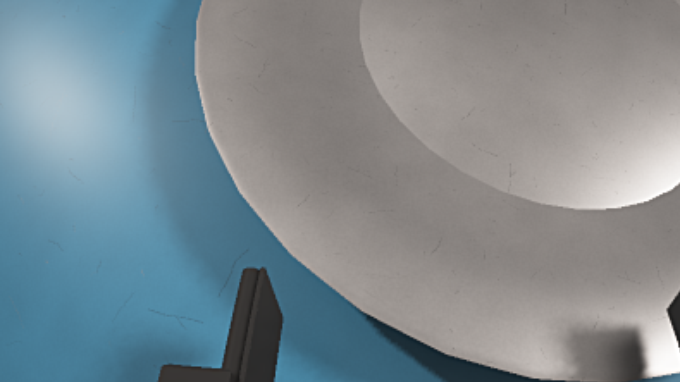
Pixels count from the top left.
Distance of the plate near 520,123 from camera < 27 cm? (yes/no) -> yes
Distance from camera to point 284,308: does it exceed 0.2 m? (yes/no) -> no
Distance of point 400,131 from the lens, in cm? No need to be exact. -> 16
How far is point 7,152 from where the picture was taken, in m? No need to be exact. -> 0.17
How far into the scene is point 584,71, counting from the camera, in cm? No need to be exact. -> 17
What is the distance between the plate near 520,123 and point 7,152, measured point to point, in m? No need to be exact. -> 0.20
